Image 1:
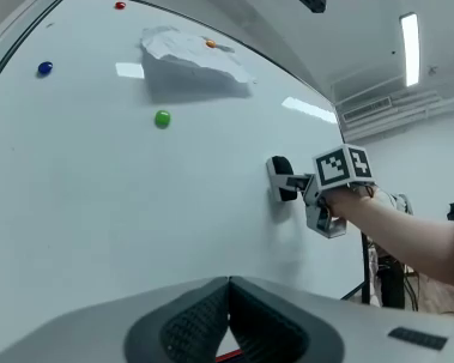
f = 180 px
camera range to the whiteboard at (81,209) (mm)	216
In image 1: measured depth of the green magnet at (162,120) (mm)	319
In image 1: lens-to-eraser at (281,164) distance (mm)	420
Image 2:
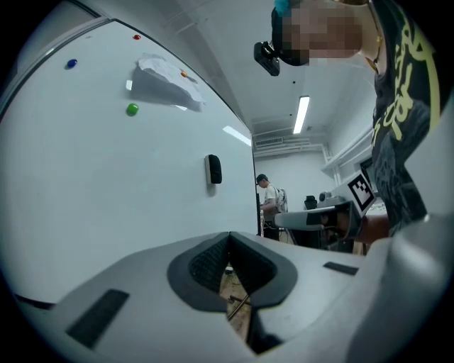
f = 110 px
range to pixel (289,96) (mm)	2158
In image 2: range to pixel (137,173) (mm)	200
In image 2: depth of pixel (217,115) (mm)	517
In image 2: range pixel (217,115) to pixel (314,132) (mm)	4651
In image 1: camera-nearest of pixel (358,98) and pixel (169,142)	pixel (169,142)
